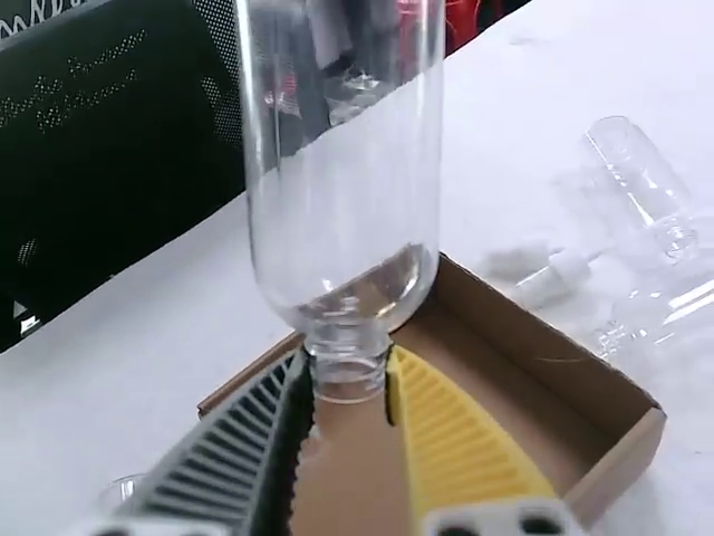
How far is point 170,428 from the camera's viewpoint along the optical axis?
313 mm

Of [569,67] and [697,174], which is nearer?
[697,174]

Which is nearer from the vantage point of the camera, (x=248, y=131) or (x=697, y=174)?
(x=248, y=131)

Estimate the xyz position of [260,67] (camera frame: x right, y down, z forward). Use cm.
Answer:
(-1.9, -4.1, 10.3)

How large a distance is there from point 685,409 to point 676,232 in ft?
0.389

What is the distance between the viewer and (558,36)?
51.4cm

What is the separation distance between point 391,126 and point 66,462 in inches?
12.65

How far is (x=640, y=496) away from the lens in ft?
0.722

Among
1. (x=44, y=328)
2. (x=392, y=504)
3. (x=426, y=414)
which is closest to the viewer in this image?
(x=426, y=414)

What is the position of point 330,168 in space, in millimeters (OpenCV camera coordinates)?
(-5, -21, 106)

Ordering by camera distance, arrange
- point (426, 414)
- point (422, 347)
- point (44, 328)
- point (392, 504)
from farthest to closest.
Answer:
1. point (44, 328)
2. point (422, 347)
3. point (392, 504)
4. point (426, 414)

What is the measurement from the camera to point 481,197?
379 millimetres

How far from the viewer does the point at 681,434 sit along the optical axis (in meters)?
0.233

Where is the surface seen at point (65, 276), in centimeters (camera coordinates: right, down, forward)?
(-31.0, 0.9, 54.2)

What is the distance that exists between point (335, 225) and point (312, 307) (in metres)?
0.021

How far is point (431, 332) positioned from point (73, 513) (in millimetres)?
234

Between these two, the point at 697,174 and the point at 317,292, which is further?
the point at 697,174

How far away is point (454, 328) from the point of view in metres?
0.305

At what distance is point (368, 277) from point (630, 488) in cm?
18.6

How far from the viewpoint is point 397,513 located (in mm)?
242

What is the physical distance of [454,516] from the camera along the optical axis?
77 mm

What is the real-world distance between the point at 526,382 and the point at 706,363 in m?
0.087

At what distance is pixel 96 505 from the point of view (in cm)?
29.1
